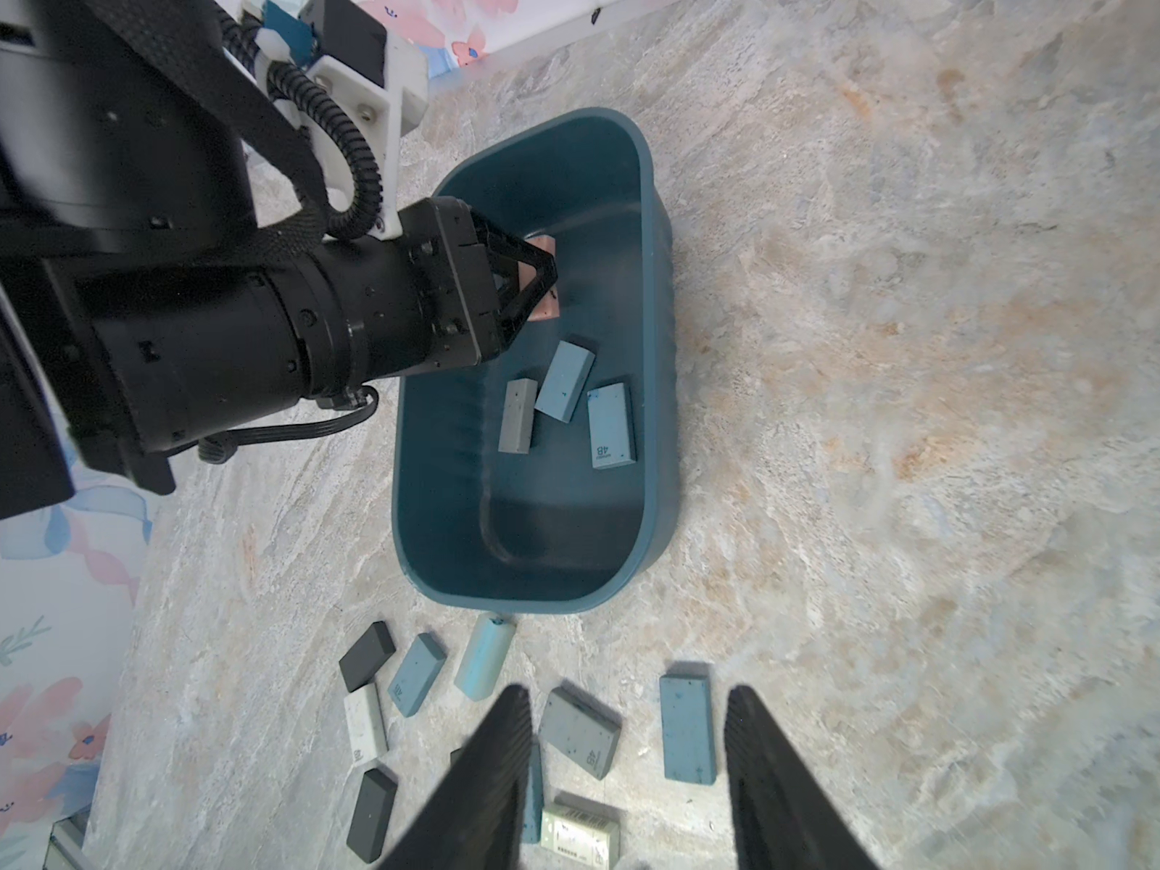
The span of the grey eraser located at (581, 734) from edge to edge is 0.028m.
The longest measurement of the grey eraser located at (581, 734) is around 0.045m.
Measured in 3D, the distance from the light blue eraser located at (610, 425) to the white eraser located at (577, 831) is 0.202m.
